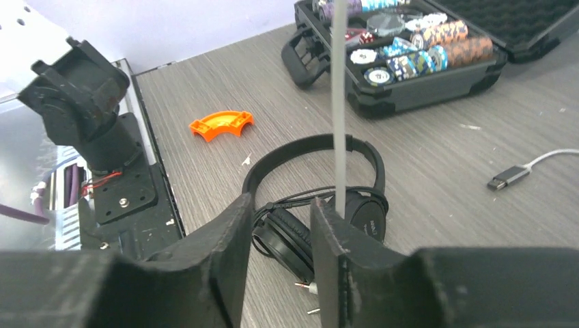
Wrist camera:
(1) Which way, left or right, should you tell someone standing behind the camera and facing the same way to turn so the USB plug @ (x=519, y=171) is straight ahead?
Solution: right
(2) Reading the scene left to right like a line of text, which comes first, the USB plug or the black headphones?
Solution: the black headphones
